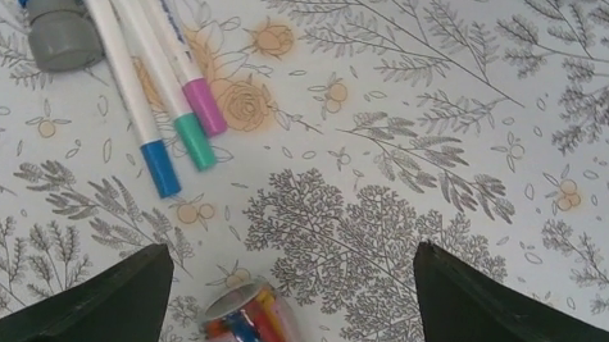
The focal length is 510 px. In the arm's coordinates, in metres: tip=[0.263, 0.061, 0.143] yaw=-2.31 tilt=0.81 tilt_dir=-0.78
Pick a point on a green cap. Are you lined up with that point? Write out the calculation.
Green cap: at (186, 126)
Going straight down, the gripper lands at: (285, 209)
Offset right in the picture ≈ -0.052 m
Offset up in the picture ≈ 0.044 m
Picture right, in the arm's axes = (cos(yaw), sin(yaw)) = (cos(-2.31), sin(-2.31)) = (-0.674, -0.739)
Picture up, in the arm's axes = (-sin(yaw), cos(yaw)) = (0.739, -0.674)
Move = offset right * picture right + offset up * picture up = -0.052 * (-0.674, -0.739) + 0.044 * (0.739, -0.674) = (0.068, 0.009) m
New position = tip + move = (0.263, 0.061) + (0.068, 0.009) = (0.331, 0.070) m
Length of the move = sqrt(0.068^2 + 0.009^2) = 0.069 m
Lined up (within 0.02 m)? 0.069 >= 0.02, so no
